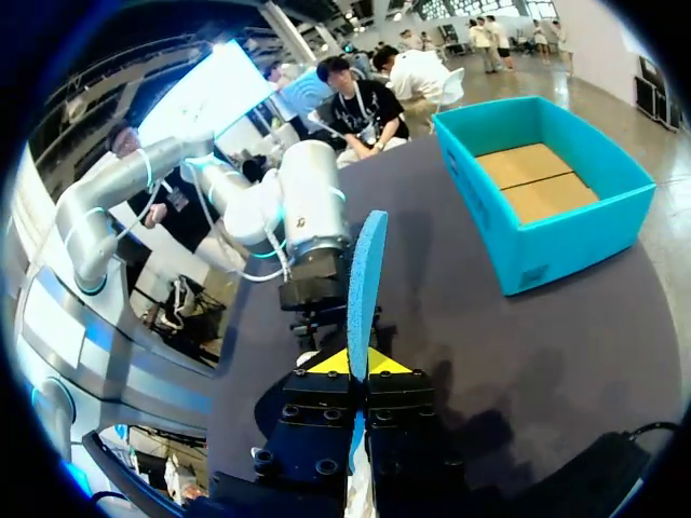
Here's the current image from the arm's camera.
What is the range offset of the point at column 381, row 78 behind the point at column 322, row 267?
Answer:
About 6 feet further away.
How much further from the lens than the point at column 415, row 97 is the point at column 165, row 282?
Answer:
I'd say 1 foot.
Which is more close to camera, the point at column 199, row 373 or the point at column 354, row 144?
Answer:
Closer: the point at column 199, row 373
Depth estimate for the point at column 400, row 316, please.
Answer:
It's roughly 1 foot from the lens.
